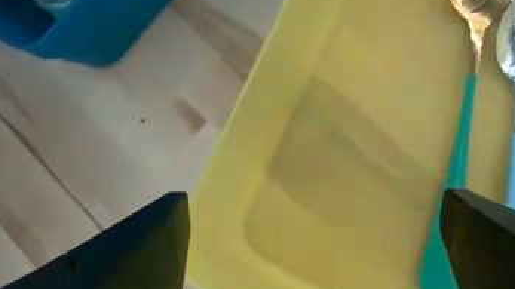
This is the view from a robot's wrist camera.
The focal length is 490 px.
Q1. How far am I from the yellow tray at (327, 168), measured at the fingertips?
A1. I estimate 5.8 inches.

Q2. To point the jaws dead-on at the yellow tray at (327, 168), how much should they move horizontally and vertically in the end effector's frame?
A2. Move 0.5 inches right and 2.0 inches down.

